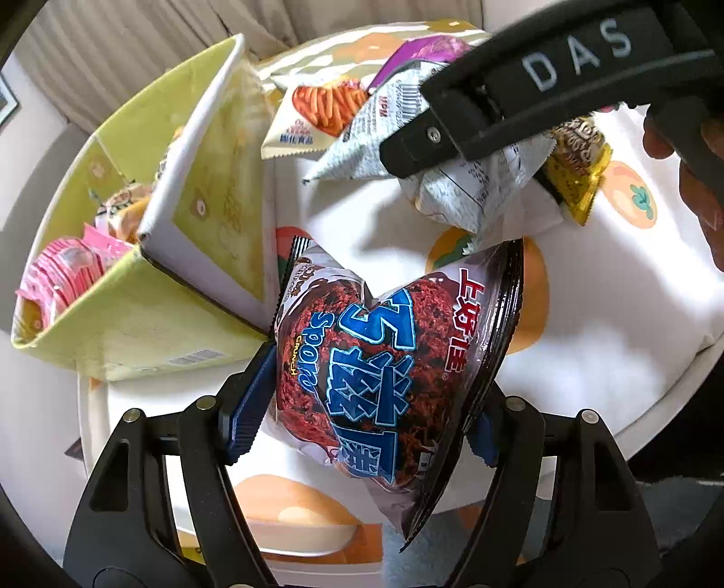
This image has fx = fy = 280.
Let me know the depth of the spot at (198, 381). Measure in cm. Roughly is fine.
I'd say 18 cm.
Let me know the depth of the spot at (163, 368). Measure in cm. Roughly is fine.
I'd say 17 cm.
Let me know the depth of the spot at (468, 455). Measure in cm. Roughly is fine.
I'd say 12 cm.
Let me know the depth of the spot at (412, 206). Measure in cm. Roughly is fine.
I'd say 20 cm.
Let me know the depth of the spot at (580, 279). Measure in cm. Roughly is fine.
I'd say 15 cm.
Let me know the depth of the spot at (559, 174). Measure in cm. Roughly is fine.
I'd say 16 cm.
